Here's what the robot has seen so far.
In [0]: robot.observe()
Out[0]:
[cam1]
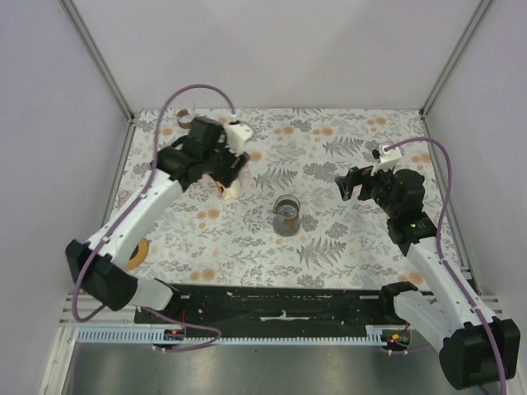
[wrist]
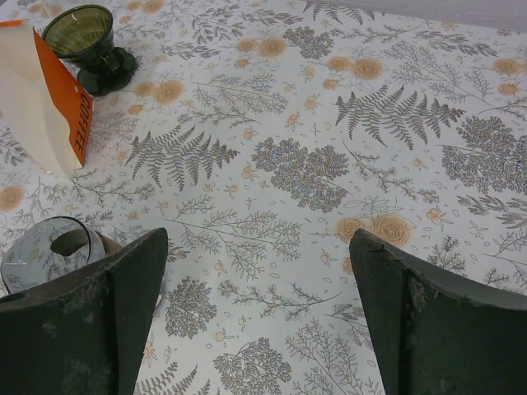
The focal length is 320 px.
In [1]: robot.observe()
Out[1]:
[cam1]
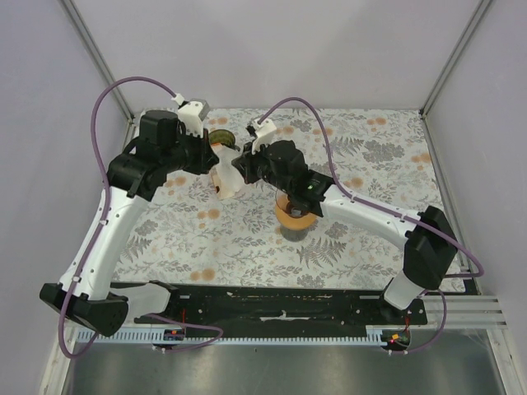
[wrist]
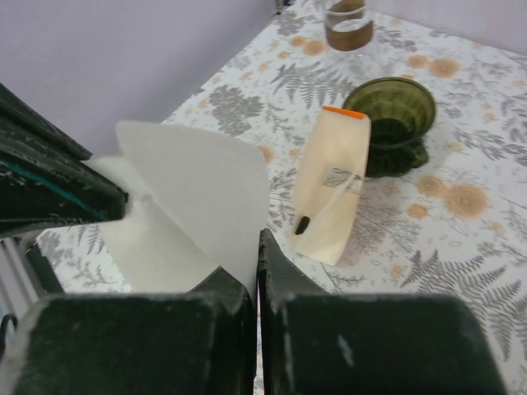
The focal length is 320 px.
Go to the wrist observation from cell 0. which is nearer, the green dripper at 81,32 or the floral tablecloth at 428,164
the floral tablecloth
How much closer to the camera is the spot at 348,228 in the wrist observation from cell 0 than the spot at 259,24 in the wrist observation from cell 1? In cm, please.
35.6 cm
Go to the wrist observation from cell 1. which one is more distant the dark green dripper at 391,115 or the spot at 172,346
the dark green dripper at 391,115
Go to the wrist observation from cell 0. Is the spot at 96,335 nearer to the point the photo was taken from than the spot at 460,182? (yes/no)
yes
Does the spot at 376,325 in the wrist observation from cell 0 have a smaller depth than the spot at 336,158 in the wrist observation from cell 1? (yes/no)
yes
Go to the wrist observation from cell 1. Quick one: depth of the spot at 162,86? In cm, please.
approximately 63.4 cm
